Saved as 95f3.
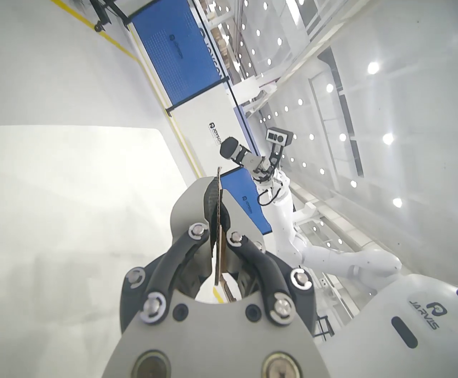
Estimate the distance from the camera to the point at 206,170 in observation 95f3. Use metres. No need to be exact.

3.3

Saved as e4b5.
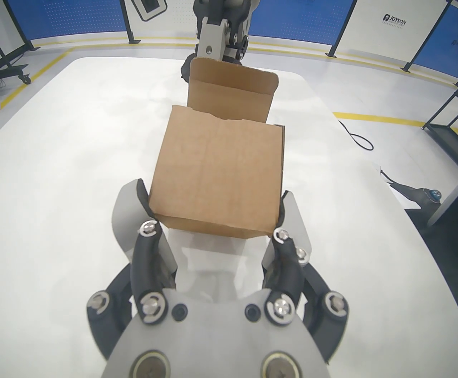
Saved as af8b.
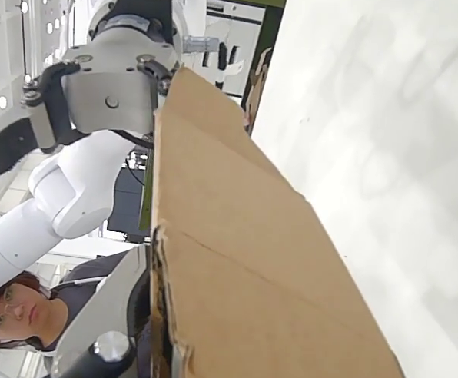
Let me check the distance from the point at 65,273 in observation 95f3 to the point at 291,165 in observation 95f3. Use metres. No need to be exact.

8.0

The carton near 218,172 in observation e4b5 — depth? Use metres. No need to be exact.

0.1

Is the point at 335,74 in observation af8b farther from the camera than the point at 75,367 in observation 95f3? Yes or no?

yes

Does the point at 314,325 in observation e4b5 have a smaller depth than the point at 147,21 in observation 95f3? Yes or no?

yes

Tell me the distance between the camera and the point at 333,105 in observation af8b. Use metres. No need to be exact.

0.4

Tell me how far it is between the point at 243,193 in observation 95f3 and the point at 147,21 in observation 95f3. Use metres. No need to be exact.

3.3

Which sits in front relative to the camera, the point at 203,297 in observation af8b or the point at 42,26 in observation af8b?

point at 203,297 in observation af8b

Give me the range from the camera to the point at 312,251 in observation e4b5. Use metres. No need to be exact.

0.2

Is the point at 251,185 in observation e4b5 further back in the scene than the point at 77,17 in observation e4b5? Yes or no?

no

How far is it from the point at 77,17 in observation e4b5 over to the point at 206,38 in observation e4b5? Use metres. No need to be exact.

3.4

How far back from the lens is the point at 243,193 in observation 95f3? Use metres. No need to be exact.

3.3

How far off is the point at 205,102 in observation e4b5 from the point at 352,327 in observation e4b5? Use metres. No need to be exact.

0.2

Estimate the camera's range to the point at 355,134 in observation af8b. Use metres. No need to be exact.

0.4

